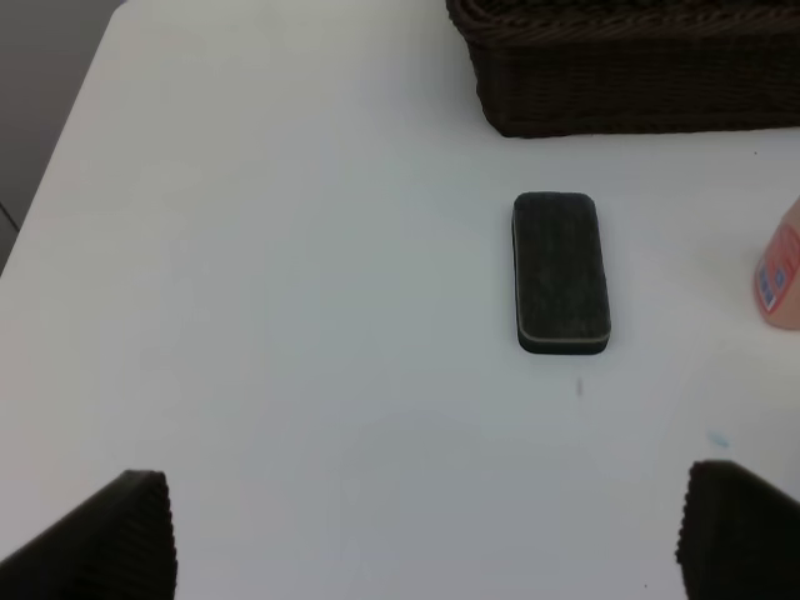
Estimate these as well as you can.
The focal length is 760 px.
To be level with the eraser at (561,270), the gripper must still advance 0.309 m.
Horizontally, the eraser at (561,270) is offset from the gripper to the right.
